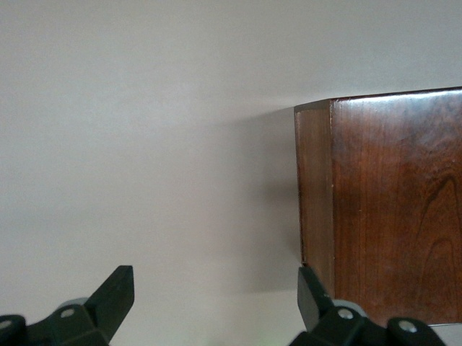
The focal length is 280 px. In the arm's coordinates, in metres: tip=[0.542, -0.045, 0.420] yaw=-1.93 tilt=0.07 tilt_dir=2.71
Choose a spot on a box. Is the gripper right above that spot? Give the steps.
Box: at (390, 202)
Going straight down, the gripper lands at: (229, 173)
Offset right in the image: about 0.223 m
Offset up in the image: about -0.013 m
Image right, in the arm's axes = (cos(yaw), sin(yaw)) = (cos(-1.93), sin(-1.93)) = (-0.352, -0.936)
Image up, in the arm's axes = (-sin(yaw), cos(yaw)) = (0.936, -0.352)
Move = offset right * image right + offset up * image up = 0.223 * (-0.352, -0.936) + (-0.013) * (0.936, -0.352) = (-0.091, -0.204) m
New position = tip + move = (0.542, -0.045) + (-0.091, -0.204) = (0.451, -0.249) m
Distance to move = sqrt((-0.091)^2 + (-0.204)^2) = 0.223 m
Lined up (within 0.02 m)? 0.223 >= 0.02, so no
